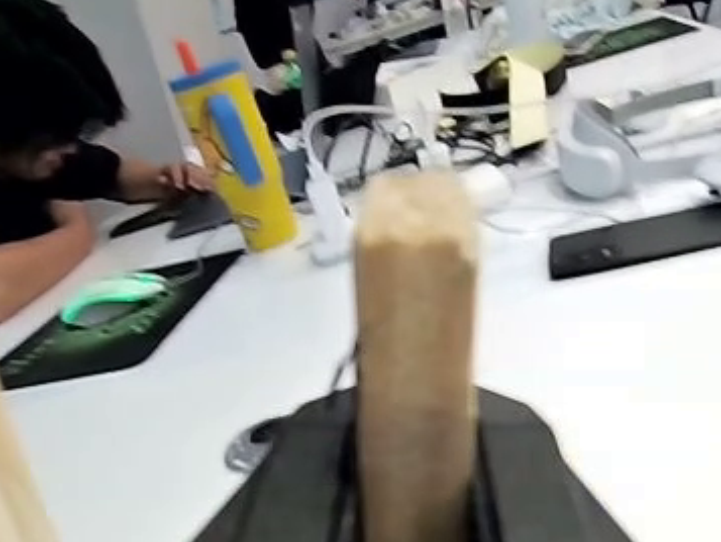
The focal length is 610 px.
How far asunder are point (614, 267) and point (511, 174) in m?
0.30

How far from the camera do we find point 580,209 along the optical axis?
0.59 metres

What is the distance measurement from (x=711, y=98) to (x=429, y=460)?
749 millimetres

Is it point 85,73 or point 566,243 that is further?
point 85,73

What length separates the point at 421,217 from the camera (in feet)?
0.21

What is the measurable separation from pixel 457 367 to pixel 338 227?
1.980 ft

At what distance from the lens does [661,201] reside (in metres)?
0.53

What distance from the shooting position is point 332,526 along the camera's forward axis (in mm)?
63

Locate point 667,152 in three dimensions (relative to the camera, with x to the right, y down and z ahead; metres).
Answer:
(0.282, -0.106, 0.578)

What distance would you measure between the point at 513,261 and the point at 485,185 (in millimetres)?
156

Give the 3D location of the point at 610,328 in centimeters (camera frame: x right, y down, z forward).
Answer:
(16.3, 3.7, 39.1)

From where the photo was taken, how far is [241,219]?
2.583 feet

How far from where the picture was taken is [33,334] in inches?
30.58

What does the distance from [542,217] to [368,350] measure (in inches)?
22.28

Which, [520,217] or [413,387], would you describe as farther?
[520,217]

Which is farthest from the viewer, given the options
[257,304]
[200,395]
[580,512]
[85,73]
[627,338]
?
[85,73]

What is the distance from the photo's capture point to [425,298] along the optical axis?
0.209ft

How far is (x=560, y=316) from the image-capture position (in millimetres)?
424

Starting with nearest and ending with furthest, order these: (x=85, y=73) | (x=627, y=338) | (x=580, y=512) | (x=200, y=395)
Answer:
(x=580, y=512), (x=627, y=338), (x=200, y=395), (x=85, y=73)

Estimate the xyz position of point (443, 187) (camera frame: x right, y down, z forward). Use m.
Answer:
(0.009, -0.009, 0.070)

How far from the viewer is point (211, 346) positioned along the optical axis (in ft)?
1.89

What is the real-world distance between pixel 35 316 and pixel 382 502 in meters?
0.90
